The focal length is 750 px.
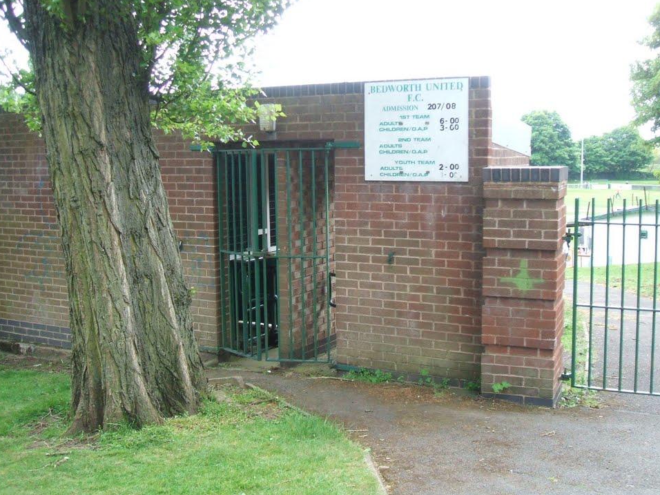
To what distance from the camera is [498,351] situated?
6.64m

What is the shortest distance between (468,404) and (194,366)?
2.41 meters

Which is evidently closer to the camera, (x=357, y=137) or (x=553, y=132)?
(x=357, y=137)

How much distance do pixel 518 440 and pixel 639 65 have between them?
73.0 ft

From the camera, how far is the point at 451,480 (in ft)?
16.1

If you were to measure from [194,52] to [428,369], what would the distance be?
3.59 meters

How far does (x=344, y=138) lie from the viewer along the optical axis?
732 centimetres

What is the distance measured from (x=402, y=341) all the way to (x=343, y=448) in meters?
2.12

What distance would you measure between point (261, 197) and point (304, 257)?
1.09 meters

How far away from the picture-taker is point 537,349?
651 centimetres

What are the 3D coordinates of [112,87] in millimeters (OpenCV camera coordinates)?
(-1617, -1189, 5547)

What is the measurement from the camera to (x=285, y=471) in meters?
4.76

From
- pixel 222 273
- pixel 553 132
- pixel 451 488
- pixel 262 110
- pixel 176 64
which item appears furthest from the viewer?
pixel 553 132

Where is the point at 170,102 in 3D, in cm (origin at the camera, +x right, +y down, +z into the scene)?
(-134, -122, 629)

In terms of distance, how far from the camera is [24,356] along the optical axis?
960 centimetres

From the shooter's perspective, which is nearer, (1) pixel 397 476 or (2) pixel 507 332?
(1) pixel 397 476

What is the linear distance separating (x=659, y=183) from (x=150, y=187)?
946 inches

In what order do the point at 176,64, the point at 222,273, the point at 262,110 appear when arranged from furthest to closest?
the point at 222,273 > the point at 262,110 > the point at 176,64

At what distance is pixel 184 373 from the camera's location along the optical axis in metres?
5.94

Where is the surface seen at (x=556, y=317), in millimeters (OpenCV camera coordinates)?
(1948, 607, 6474)

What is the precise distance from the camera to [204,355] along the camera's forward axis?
8392mm

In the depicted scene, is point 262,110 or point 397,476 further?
point 262,110

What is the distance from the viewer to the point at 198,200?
8215 mm
